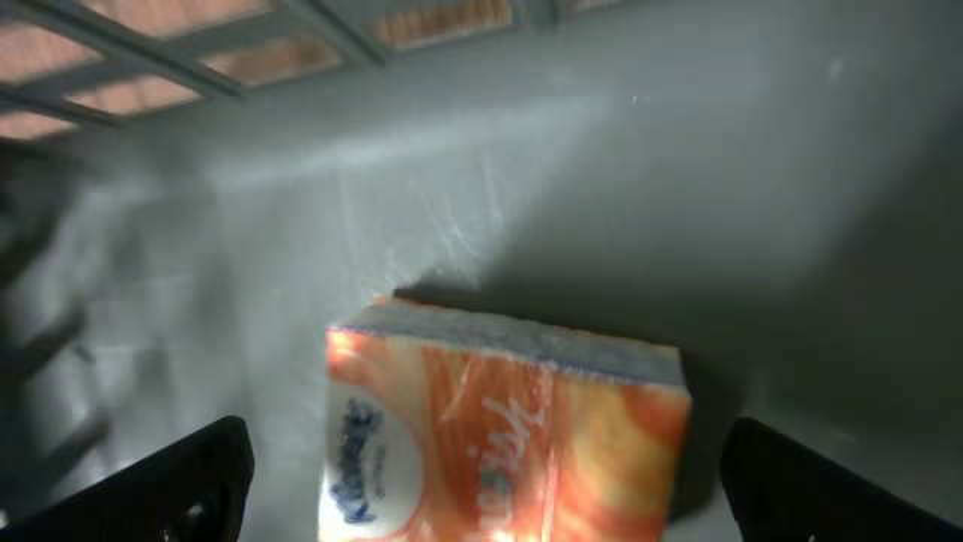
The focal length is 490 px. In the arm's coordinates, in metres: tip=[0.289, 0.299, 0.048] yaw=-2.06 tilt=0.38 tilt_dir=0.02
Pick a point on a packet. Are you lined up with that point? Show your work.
Packet: at (506, 428)
Going straight down, the gripper lands at: (480, 444)
Offset right in the picture ≈ 0.005 m
Offset up in the picture ≈ 0.004 m
Picture right, in the arm's axes = (cos(yaw), sin(yaw)) = (cos(-2.06), sin(-2.06)) = (-0.470, -0.883)
Picture up, in the arm's axes = (-sin(yaw), cos(yaw)) = (0.883, -0.470)
Move = offset right × picture right + offset up × picture up = 0.005 × (-0.470, -0.883) + 0.004 × (0.883, -0.470) = (0.001, -0.006) m
Goal = tip + move = (0.289, 0.299) + (0.001, -0.006) = (0.290, 0.293) m
Distance to move = √(0.001² + (-0.006)²) = 0.006 m
Lined up (within 0.02 m)? 0.006 < 0.02, so yes
